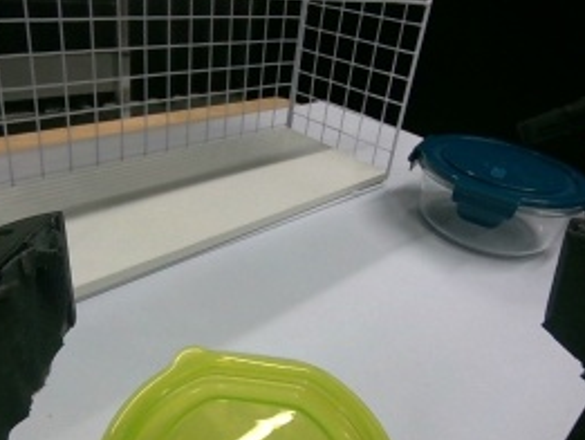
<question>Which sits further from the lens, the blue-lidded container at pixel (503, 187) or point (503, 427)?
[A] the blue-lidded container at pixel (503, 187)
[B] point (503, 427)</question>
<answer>A</answer>
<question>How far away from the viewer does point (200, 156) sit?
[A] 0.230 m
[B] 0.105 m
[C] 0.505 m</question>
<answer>C</answer>
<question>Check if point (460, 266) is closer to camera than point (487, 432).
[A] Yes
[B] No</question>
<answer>B</answer>
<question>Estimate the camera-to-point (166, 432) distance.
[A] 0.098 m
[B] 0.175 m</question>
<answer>B</answer>
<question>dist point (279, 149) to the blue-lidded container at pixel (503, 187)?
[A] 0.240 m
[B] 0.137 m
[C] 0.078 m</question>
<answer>A</answer>
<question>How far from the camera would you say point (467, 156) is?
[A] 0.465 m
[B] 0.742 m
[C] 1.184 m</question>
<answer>A</answer>
